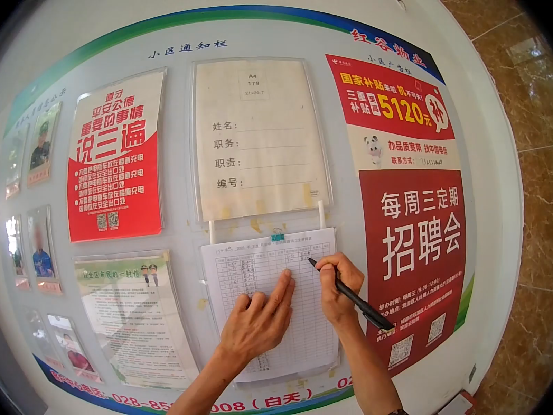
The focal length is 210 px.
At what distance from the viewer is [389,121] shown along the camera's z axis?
1.259 ft

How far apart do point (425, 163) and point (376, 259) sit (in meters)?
0.261

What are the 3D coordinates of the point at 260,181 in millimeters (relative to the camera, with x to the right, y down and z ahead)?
(-25, -39, 323)

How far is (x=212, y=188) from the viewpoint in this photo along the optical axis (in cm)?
30.9

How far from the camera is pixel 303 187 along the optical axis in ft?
1.097

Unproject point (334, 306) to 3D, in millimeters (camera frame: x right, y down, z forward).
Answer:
(85, 143, 276)

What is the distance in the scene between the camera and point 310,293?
33.0 cm

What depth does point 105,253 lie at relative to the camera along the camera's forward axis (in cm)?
26.3

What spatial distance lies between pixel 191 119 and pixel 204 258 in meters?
0.222

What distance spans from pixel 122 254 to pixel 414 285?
58.1cm

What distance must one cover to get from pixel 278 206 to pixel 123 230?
0.842ft

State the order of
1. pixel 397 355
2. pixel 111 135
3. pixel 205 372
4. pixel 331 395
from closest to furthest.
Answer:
pixel 205 372 < pixel 111 135 < pixel 331 395 < pixel 397 355

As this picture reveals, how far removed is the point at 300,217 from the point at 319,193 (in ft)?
0.165

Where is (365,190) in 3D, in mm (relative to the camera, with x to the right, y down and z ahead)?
(165, -32, 366)

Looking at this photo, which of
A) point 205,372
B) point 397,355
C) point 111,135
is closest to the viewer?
point 205,372

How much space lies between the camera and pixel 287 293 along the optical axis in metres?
0.304

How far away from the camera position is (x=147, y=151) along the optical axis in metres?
0.286

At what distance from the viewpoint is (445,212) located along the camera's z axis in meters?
0.409

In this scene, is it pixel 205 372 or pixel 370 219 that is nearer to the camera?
pixel 205 372

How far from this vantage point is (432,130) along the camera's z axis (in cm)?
41.6

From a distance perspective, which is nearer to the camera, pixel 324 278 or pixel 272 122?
pixel 324 278

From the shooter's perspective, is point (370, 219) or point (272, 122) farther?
point (370, 219)

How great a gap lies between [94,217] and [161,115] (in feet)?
0.688
